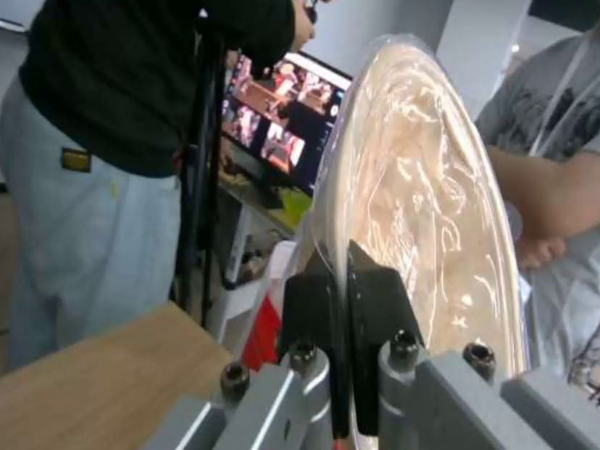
(1) Give me the depth of the point at column 78, row 351. [metres]
Solution: 0.494
(2) the depth at the bowl at column 423, row 190, in metres?
Solution: 0.200
(3) How far apart, point to point, are the bowl at column 423, row 190 and the point at column 557, row 339, in metres?
Solution: 0.585
